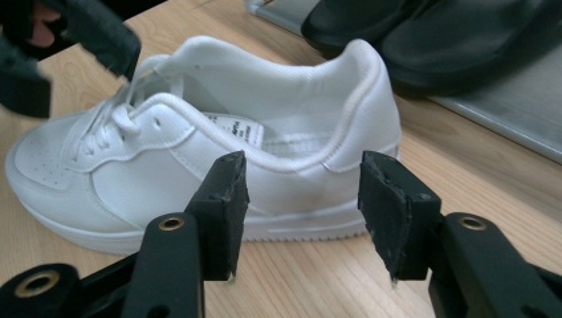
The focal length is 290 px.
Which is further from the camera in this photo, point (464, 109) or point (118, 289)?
point (464, 109)

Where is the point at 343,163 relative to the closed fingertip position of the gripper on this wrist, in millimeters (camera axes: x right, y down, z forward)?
(22, -4, 28)

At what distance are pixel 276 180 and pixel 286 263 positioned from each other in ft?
0.191

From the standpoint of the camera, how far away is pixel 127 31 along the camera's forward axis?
13.6 cm

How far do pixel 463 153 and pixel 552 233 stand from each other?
0.218ft

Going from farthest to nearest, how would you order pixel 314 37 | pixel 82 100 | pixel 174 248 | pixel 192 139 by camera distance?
pixel 82 100, pixel 314 37, pixel 192 139, pixel 174 248

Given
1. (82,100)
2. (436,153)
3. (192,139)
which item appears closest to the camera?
(192,139)

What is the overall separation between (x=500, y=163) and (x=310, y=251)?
0.142 meters

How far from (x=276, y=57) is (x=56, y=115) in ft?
0.838

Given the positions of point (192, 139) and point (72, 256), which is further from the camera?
point (72, 256)

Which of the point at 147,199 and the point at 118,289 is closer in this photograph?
the point at 118,289

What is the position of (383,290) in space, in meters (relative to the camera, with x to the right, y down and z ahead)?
(0.057, 0.074, 0.159)

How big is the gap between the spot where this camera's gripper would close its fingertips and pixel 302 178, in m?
0.041

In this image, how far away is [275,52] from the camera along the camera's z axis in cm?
32.2

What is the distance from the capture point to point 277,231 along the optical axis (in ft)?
0.591

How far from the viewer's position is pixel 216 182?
0.081m

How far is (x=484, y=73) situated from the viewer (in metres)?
0.209

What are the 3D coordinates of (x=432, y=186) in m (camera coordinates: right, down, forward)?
(0.102, 0.018, 0.192)

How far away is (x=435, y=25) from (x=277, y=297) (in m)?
0.244

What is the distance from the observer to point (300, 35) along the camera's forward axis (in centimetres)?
32.9

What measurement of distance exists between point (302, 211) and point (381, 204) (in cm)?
9.1

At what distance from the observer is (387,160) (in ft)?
0.301

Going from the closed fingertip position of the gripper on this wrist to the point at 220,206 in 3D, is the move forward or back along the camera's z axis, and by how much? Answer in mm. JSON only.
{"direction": "back", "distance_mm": 41}

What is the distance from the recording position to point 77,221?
0.614ft

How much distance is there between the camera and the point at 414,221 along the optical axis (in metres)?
0.070

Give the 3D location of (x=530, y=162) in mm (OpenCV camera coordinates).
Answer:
(167, 2, 190)

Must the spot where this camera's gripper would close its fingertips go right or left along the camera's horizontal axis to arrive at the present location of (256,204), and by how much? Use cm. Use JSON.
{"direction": "left", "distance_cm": 2.3}
